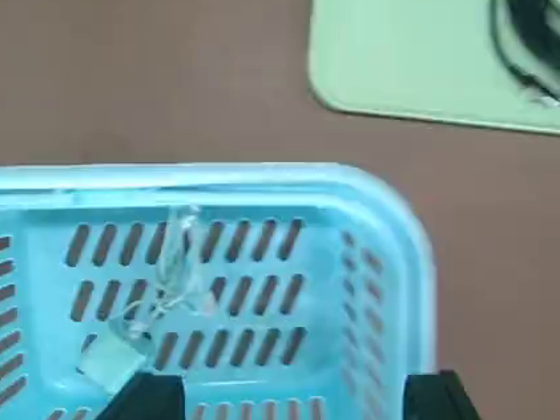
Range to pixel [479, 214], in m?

0.428 meters.

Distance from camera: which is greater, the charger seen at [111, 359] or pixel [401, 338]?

The charger seen at [111, 359].

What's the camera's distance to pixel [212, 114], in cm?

42.2 centimeters.

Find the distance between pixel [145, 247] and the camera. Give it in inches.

17.3 inches.

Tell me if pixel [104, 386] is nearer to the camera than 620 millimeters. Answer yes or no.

Yes.

